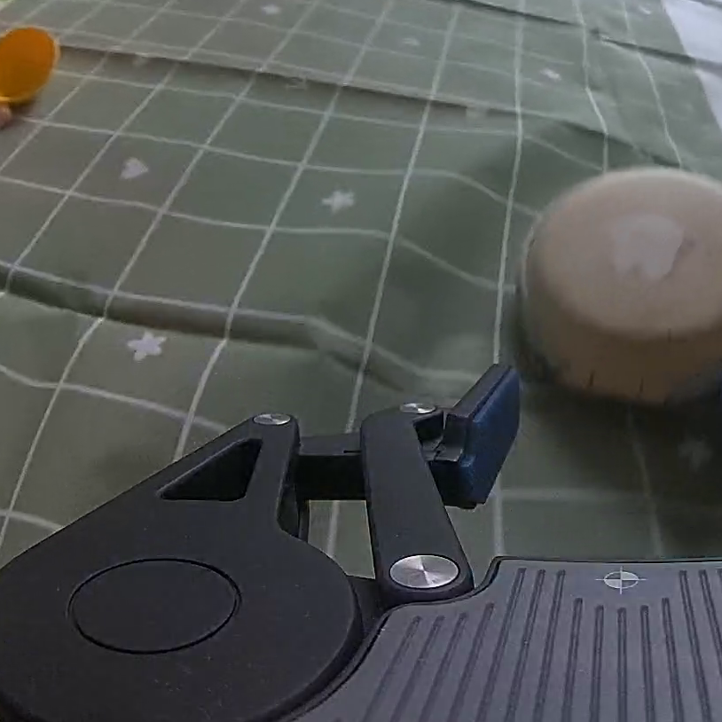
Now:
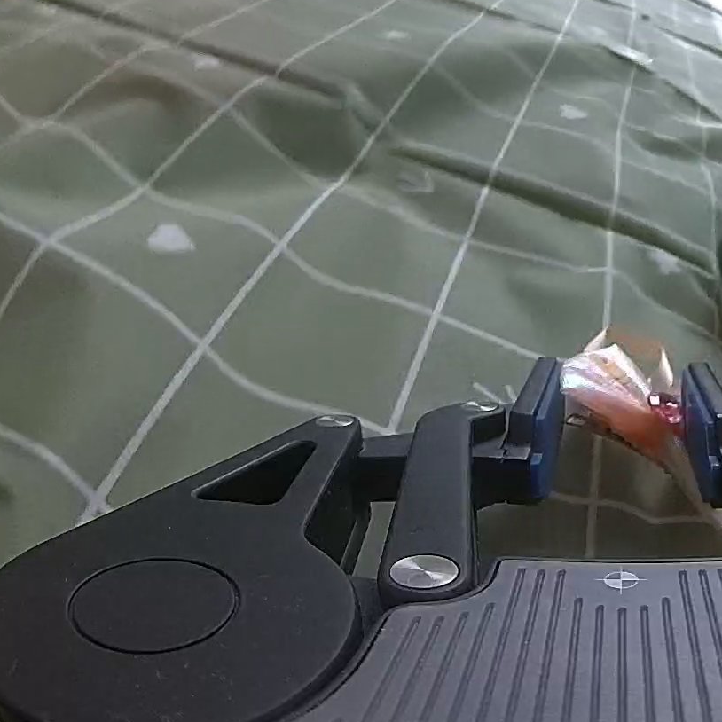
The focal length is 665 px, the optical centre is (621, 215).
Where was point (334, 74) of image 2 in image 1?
[292, 309]
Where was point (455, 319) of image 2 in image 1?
hidden
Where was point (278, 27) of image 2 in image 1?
[208, 236]
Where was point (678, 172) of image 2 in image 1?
hidden
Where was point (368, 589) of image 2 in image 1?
on the gripper
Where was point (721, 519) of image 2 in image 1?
out of view
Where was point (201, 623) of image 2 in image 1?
on the gripper
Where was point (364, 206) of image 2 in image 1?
hidden
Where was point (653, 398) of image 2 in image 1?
out of view
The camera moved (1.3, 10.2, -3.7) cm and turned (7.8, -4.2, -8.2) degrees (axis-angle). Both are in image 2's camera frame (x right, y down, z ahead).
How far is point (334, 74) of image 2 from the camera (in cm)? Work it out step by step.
In image 1: (292, 309)
Lens distortion: too large to triangulate
Depth ≈ 24.5 cm
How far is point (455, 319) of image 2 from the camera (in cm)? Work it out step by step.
In image 1: hidden, so can't triangulate
Depth ≈ 18.4 cm
